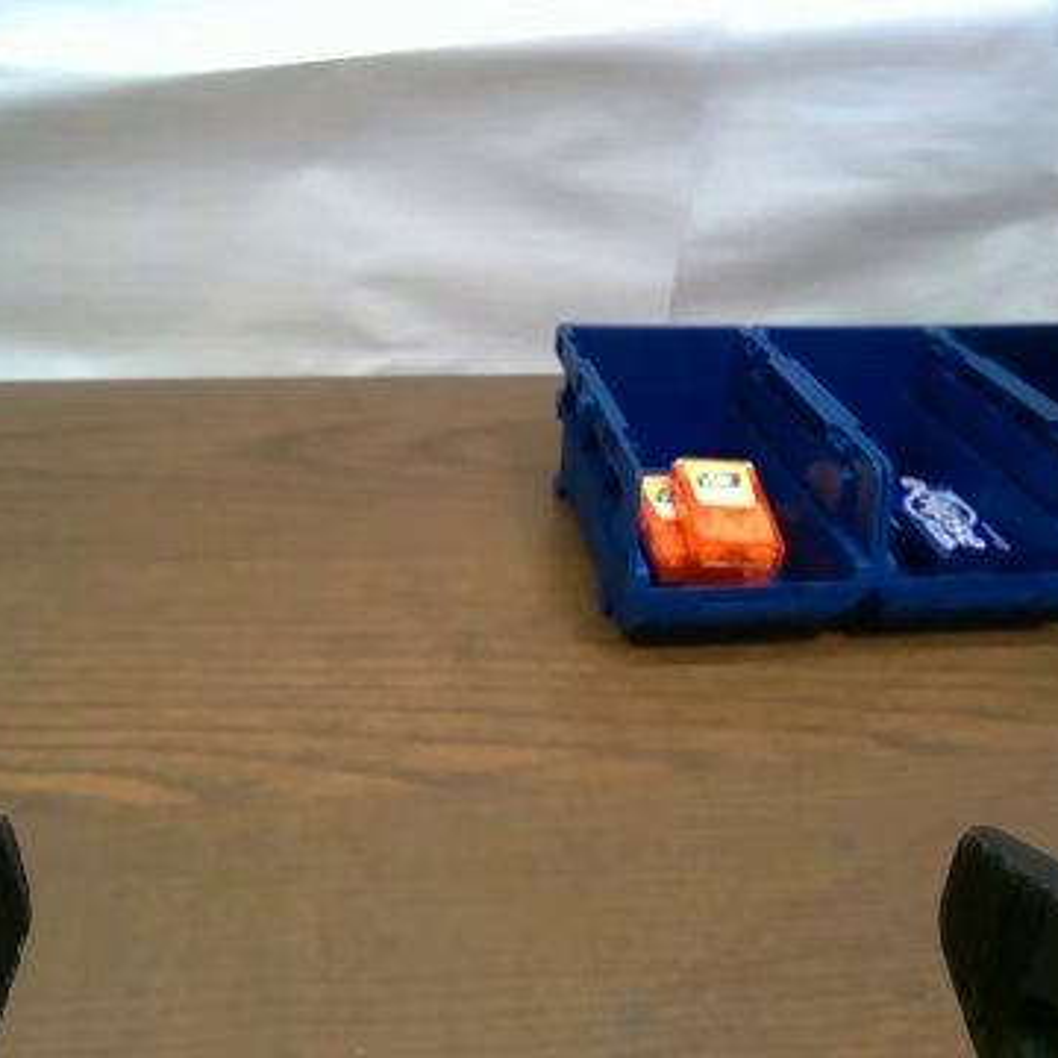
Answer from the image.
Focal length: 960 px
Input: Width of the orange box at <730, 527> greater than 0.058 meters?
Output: No
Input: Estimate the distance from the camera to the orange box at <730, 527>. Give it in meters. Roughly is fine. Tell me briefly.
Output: Close to 0.39 meters.
